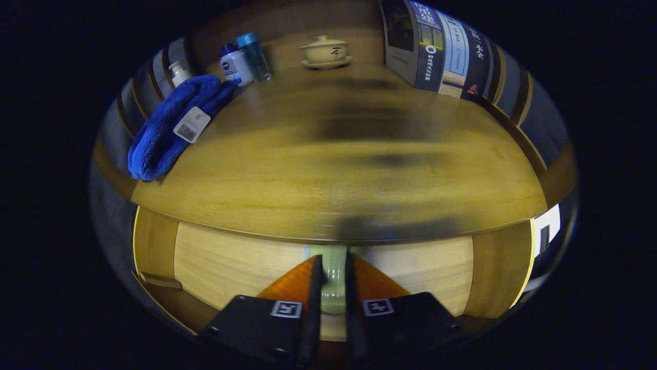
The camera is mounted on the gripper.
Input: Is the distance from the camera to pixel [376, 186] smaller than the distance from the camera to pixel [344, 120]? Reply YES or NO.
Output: YES
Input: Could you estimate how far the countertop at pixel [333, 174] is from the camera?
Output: ~91 mm
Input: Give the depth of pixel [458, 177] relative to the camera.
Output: ~82 mm
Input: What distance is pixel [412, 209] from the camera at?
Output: ~77 mm
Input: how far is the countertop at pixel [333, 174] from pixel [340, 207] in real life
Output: ~22 mm
